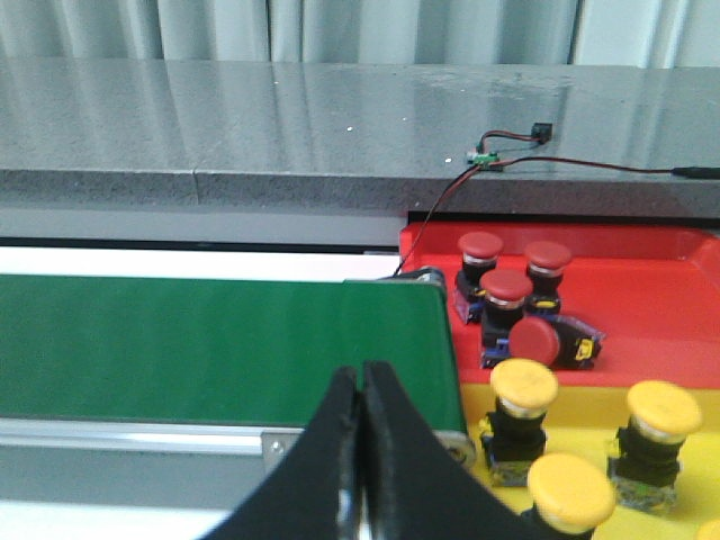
Seen from the camera, point [592, 80] lies at a depth of ninety-six centimetres.
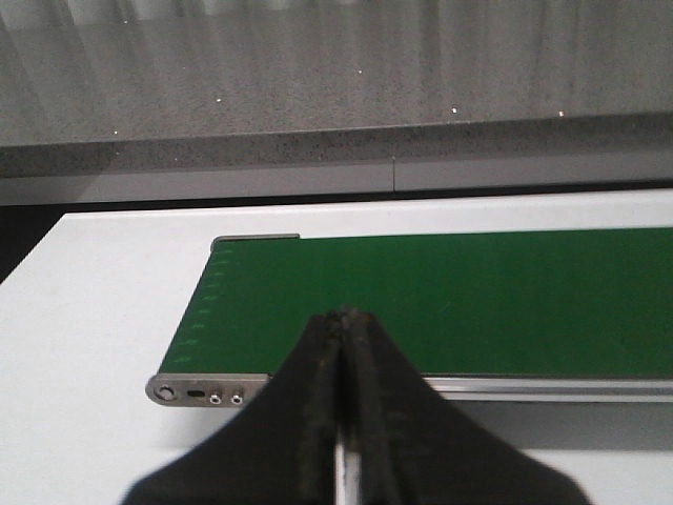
Seen from the camera, point [309, 81] lies at a depth of seventy centimetres.
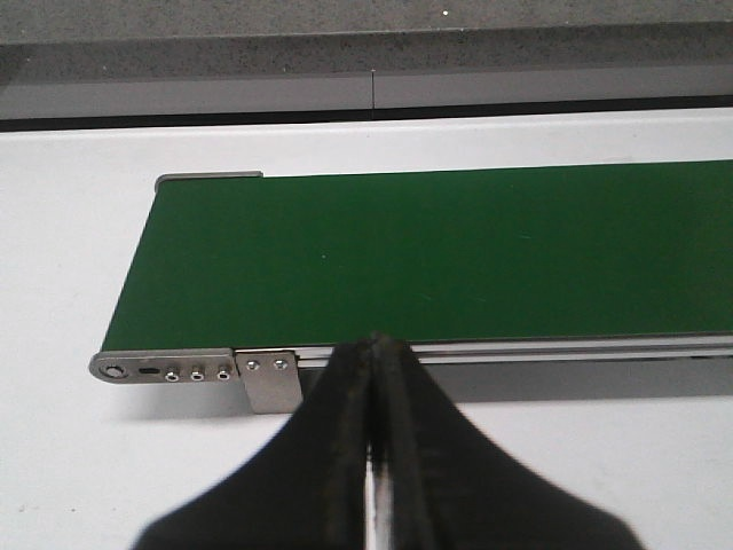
Seen from the camera, point [37, 489] lies at a depth of thirty-three centimetres.
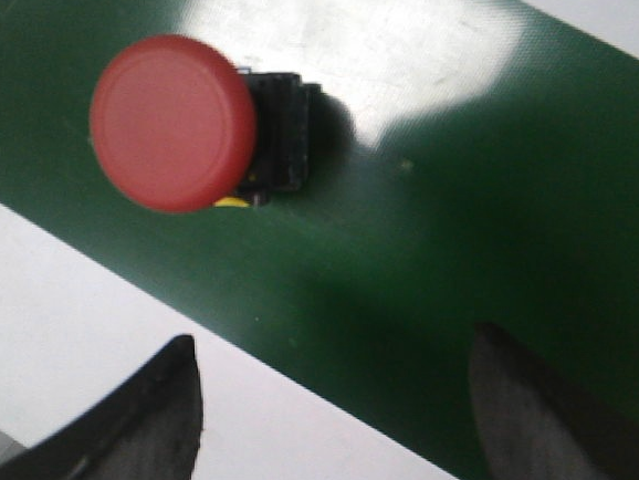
Seen from the camera, point [250, 137] lies at a depth of nine centimetres.
